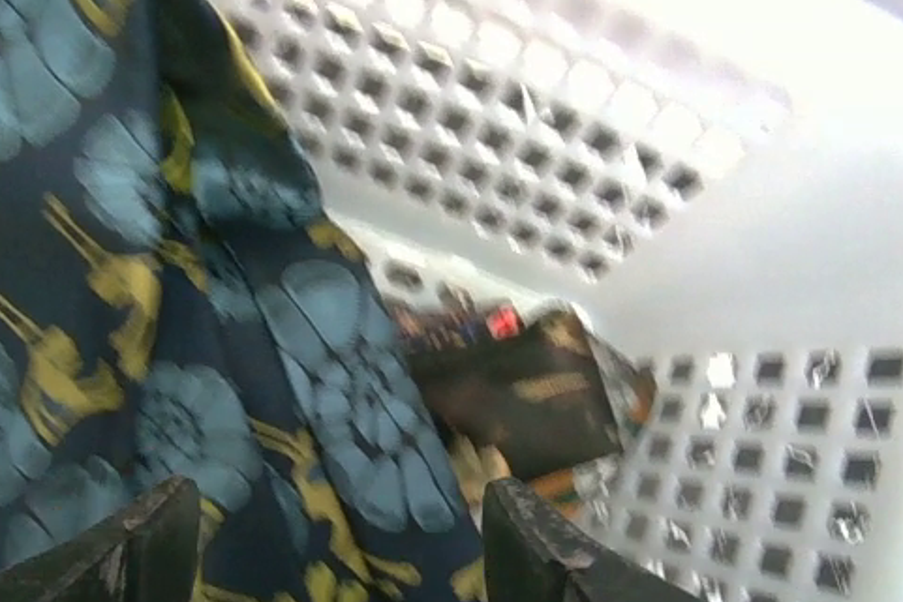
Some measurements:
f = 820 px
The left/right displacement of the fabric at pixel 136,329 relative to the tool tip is 40 millimetres left.
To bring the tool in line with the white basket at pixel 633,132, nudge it right.
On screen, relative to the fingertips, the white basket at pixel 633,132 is higher.
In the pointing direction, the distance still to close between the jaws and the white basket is 76 millimetres.
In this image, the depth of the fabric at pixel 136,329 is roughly 161 millimetres.
